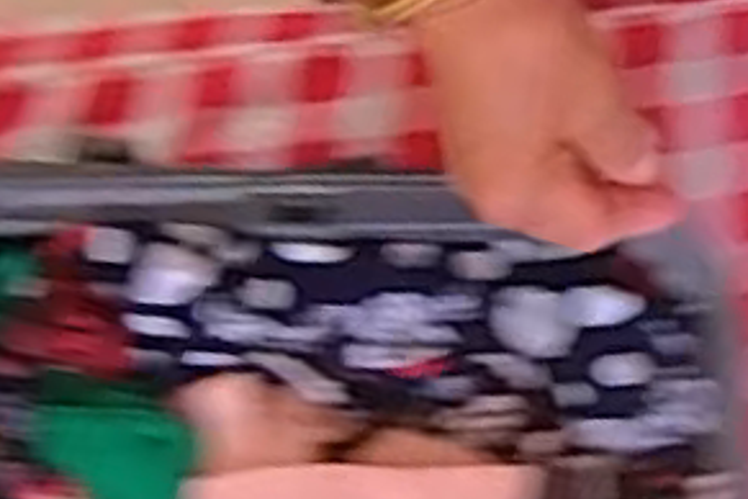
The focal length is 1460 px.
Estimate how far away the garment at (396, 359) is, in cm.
56.9
